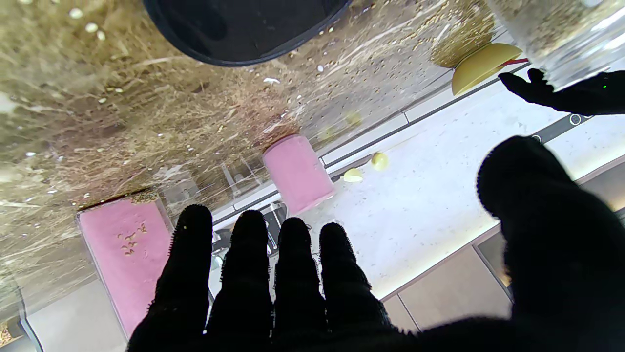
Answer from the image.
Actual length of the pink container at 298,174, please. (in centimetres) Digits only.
8.0
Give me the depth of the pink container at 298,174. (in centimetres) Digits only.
28.5
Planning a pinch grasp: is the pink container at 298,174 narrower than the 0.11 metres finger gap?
yes
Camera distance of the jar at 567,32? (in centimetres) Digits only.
10.5
